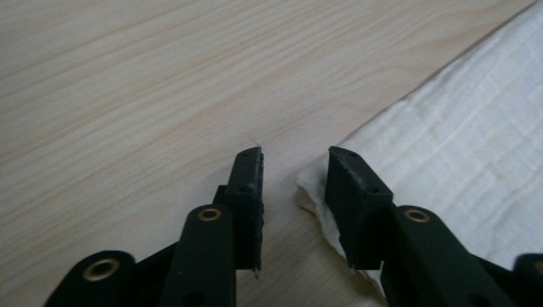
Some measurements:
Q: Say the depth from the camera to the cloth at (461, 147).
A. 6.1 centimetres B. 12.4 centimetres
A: B
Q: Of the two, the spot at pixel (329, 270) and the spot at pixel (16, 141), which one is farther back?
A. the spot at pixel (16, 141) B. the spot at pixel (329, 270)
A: A
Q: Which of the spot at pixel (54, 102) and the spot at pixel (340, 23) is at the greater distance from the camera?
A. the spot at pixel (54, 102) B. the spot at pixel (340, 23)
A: B
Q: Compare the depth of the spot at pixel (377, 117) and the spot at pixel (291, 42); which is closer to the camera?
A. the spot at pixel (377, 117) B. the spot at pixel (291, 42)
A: A
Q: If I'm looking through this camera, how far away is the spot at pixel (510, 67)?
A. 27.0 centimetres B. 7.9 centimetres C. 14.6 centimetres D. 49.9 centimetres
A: C
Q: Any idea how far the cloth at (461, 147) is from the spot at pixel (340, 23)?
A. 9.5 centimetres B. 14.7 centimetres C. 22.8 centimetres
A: A
